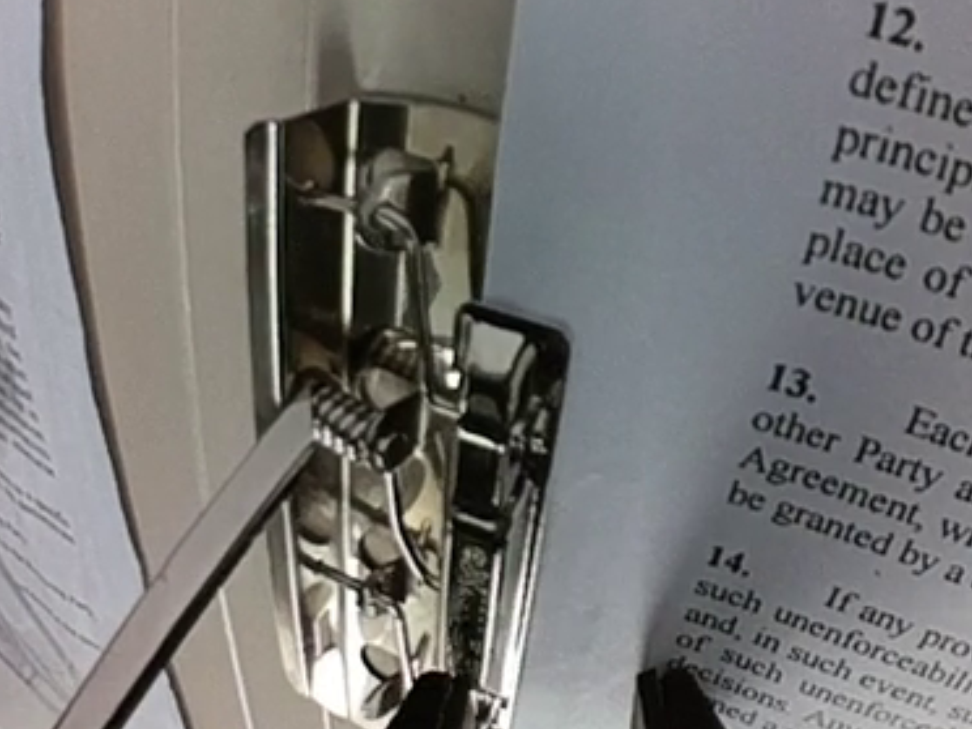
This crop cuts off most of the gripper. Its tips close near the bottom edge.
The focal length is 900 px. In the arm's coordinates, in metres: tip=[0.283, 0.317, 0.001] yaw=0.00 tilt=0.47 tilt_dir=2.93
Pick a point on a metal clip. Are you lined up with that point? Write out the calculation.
Metal clip: pixel (406, 539)
Going straight down, the gripper lands at: (576, 681)
Offset right in the picture ≈ -0.018 m
Offset up in the picture ≈ 0.020 m
Picture right, in the arm's axes = (cos(yaw), sin(yaw)) = (cos(0.00), sin(0.00)) = (1.000, 0.000)
Picture up, in the arm's axes = (-sin(yaw), cos(yaw)) = (0.000, 1.000)
Move = offset right × picture right + offset up × picture up = -0.018 × (1.000, 0.000) + 0.020 × (0.000, 1.000) = (-0.018, 0.020) m
Goal = tip + move = (0.283, 0.317) + (-0.018, 0.020) = (0.265, 0.337) m
Distance to move = √((-0.018)² + 0.020²) = 0.027 m
Lined up (within 0.02 m)? 0.027 ≥ 0.02, so no
